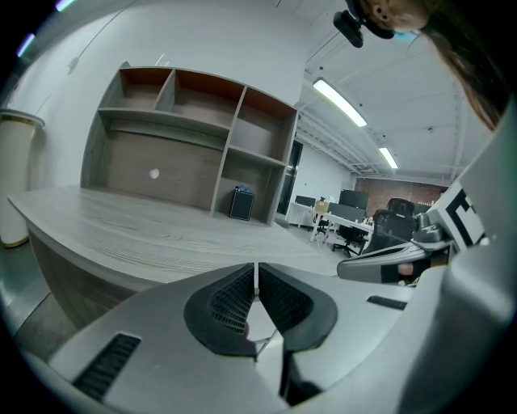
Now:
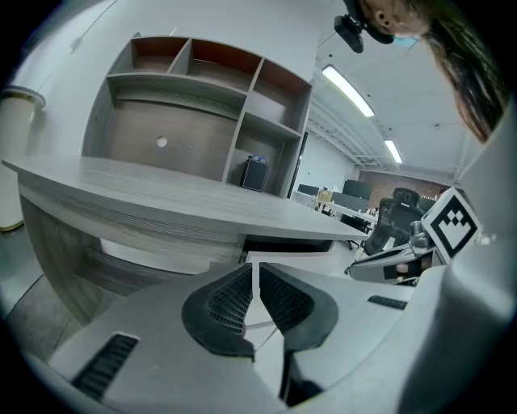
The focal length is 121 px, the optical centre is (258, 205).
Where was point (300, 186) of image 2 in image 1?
[298, 197]
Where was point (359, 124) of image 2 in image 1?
[353, 133]
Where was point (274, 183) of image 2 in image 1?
[262, 209]
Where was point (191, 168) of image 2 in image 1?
[182, 198]
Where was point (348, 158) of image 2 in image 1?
[344, 166]
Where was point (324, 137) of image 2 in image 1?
[319, 148]
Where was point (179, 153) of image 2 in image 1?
[171, 184]
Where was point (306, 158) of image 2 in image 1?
[302, 168]
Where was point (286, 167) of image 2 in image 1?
[272, 195]
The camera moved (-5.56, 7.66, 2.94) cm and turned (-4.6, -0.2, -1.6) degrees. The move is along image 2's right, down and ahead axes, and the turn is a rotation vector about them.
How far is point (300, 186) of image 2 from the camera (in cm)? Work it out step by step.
Same point in image 1: (298, 197)
Lens distortion: small
Without the rotation = (298, 197) rotated by (4.6, 0.2, 1.6) degrees = (299, 188)
Parallax in y = 188 - 186 = 2 px, too small to triangulate
Depth by eye ~ 339.6 cm
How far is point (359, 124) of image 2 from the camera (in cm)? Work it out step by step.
Same point in image 1: (353, 133)
Lens distortion: too large to triangulate
Depth by eye ~ 212.6 cm
